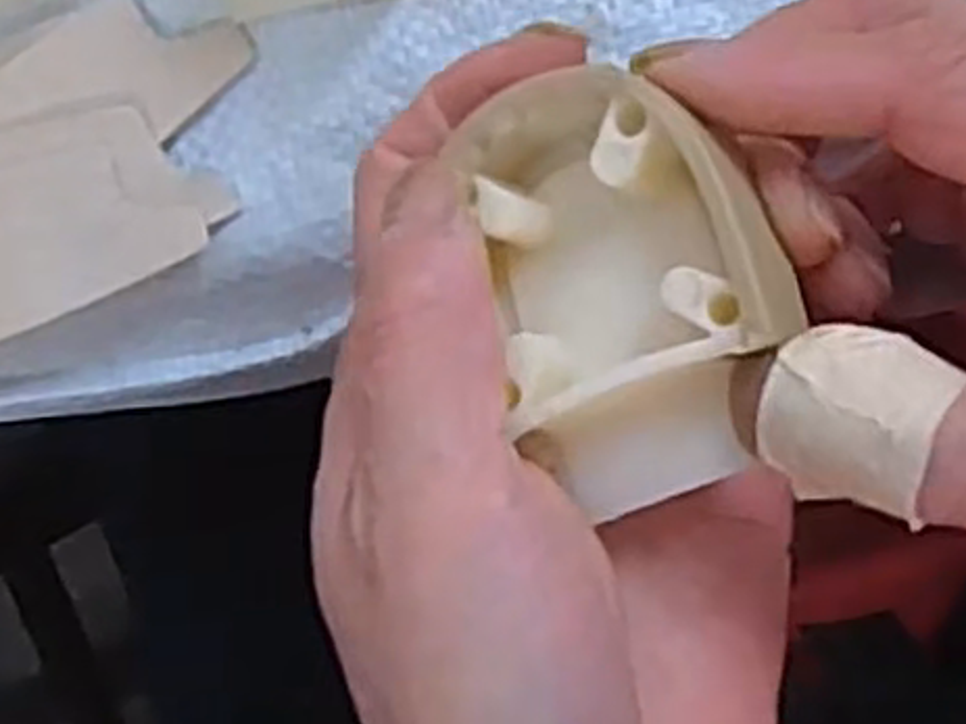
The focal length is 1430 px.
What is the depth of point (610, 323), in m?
0.194
